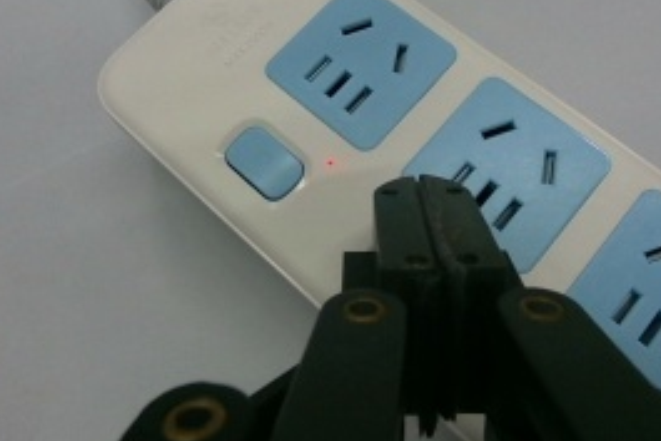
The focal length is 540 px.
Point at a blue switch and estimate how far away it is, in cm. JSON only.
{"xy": [265, 160], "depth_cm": 12.1}
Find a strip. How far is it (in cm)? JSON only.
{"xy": [208, 46], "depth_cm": 13.2}
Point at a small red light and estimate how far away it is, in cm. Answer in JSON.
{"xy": [330, 160], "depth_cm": 12.0}
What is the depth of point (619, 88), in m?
0.155
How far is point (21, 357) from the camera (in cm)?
13.9
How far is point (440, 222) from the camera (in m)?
0.085
